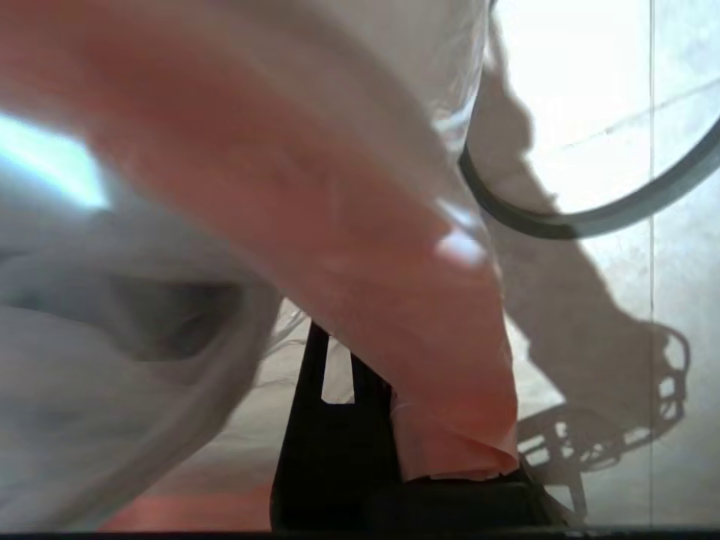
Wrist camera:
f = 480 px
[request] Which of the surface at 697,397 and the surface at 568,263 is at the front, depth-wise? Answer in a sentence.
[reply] The surface at 568,263 is nearer the lens.
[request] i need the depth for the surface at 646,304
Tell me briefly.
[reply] Roughly 509 millimetres.
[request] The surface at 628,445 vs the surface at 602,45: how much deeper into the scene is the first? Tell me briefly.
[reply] 325 millimetres, approximately.
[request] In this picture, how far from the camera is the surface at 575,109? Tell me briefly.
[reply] About 365 millimetres.
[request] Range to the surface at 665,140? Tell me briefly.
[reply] Depth: 398 millimetres.
